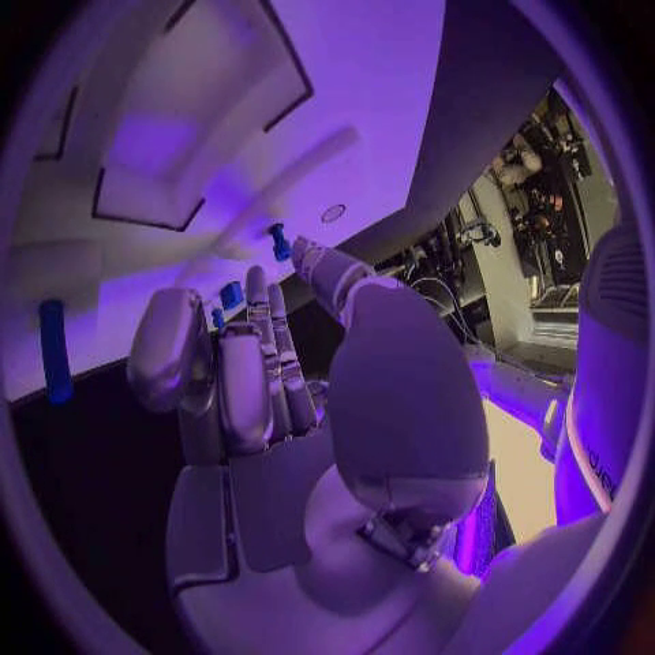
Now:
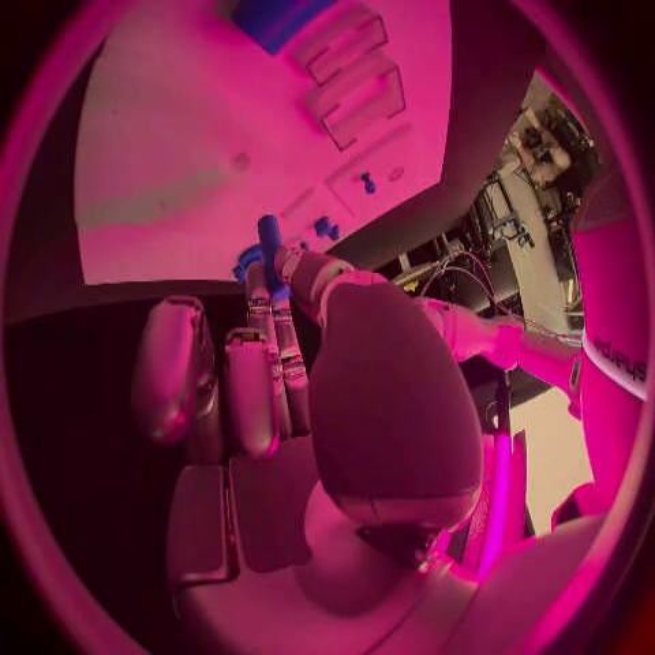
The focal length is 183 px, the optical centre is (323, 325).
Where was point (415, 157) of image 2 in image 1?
[367, 183]
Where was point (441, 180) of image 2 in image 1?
[406, 206]
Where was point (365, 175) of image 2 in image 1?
[275, 227]
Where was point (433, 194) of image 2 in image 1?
[396, 219]
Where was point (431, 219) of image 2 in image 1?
[394, 240]
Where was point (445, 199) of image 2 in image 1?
[411, 222]
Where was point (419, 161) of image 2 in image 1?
[374, 188]
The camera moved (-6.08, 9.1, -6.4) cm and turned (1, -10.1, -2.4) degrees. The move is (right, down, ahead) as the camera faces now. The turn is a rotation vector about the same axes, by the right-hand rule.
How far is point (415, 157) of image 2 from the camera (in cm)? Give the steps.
Same point in image 1: (367, 183)
Lens distortion: too large to triangulate
Depth by eye ~ 18.7 cm
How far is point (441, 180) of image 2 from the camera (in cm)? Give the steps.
Same point in image 1: (406, 206)
Lens distortion: too large to triangulate
Depth by eye ~ 25.5 cm
